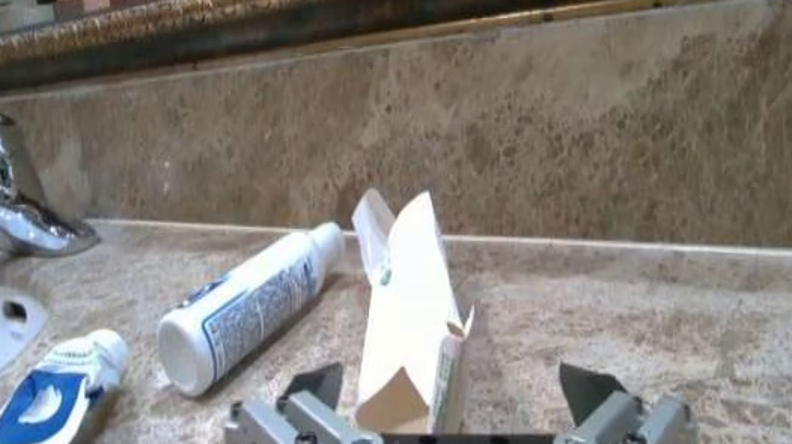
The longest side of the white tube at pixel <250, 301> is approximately 138 mm.
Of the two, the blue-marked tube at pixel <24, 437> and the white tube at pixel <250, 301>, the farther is the white tube.
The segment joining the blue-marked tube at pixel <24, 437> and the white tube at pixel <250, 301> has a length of 111 mm.
